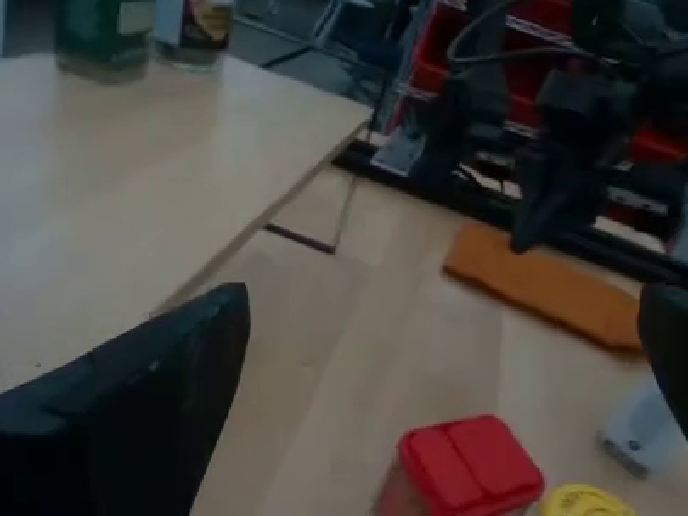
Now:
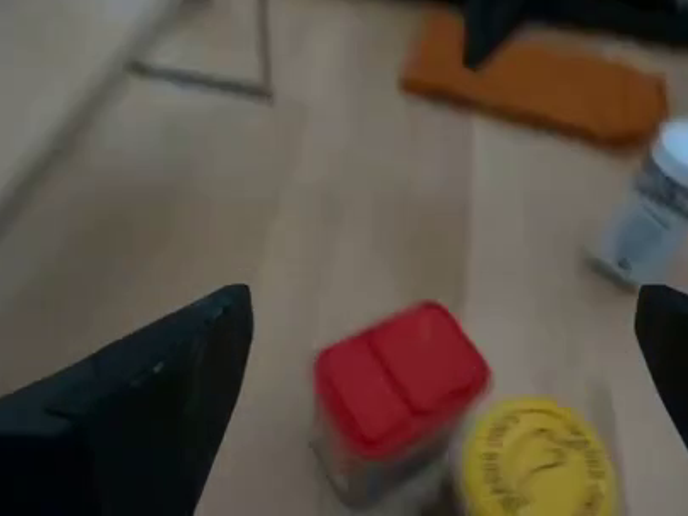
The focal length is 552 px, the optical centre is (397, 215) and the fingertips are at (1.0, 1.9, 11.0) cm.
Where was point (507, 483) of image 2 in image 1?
out of view
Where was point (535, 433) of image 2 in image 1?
[597, 510]
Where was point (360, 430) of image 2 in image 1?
[443, 497]
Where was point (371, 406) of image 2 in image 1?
[450, 480]
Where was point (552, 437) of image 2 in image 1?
[609, 515]
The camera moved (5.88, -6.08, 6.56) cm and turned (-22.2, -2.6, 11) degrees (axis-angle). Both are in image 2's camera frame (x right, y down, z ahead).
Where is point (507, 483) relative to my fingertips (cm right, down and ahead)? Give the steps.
Same point in image 1: out of view, so can't triangulate
Estimated depth ≈ 16.6 cm
Right of the camera = (x - centre x) * depth / focal length = (507 - 397) * 16.6 / 552 = 3.3 cm
Down from the camera = (y - centre y) * depth / focal length = (483 - 215) * 16.6 / 552 = 8.1 cm
From the fingertips = (right, down, depth) - fingertips = (3.3, 8.1, 16.6) - (1.0, 1.9, 11.0) = (2.3, 6.2, 5.6) cm
Would the fingertips close on that exact spot? no
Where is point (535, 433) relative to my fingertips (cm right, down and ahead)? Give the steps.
Same point in image 1: (597, 510)
Lens distortion: small
Without the rotation = (597, 510) rotated by (22.2, 2.6, -11) degrees = (632, 236)
Disparity in y = 236 - 433 = -197 px
Pixels from centre = 236 - 215 = 21 px
Depth = (focal length * move down - pixels from centre * move ahead) / disparity = (552 * (-6.08) - 21 * 6.56) / (-197) = (-3356.16 - 137.76) / (-197) = -3493.92 / (-197) = 17.7 cm
Right of the camera = (x - centre x) * depth / focal length = (535 - 397) * 17.7 / 552 = 4.4 cm
Down from the camera = (y - centre y) * depth / focal length = (433 - 215) * 17.7 / 552 = 7.0 cm
From the fingertips = (right, down, depth) - fingertips = (4.4, 7.0, 17.7) - (1.0, 1.9, 11.0) = (3.4, 5.1, 6.7) cm
Would the fingertips close on that exact spot? no
